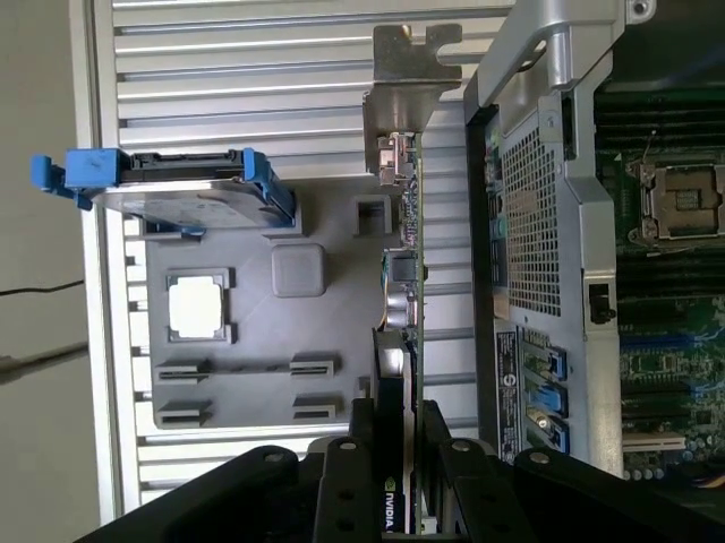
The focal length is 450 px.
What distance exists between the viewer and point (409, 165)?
0.173m

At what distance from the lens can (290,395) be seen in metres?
0.380

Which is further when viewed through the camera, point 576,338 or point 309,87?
point 309,87

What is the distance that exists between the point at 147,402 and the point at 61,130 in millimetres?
1128

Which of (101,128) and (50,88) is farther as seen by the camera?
(50,88)

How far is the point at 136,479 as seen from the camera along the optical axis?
0.389 meters

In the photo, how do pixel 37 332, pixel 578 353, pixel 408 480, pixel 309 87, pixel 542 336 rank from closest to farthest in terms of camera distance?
pixel 408 480
pixel 578 353
pixel 542 336
pixel 309 87
pixel 37 332

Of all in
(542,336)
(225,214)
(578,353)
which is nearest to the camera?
(578,353)

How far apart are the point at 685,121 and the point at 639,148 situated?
44 mm

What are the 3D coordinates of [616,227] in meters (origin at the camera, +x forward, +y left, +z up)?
(0.363, -0.208, 0.039)

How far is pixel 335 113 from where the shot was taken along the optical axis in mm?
383

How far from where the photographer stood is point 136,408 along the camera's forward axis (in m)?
0.386

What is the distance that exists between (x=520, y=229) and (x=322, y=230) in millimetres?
161

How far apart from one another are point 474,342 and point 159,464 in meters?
0.295

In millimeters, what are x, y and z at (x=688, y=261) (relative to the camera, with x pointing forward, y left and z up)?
(364, -267, 12)

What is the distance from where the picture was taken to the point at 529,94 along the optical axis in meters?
0.266

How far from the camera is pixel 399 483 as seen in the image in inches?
5.65

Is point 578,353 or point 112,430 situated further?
point 112,430

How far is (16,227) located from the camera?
47.21 inches

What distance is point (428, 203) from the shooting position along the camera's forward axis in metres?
0.385

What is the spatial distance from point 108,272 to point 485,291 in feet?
1.063

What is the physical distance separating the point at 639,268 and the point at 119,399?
45.3cm

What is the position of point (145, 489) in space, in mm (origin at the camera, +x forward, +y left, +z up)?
(390, 191, -188)
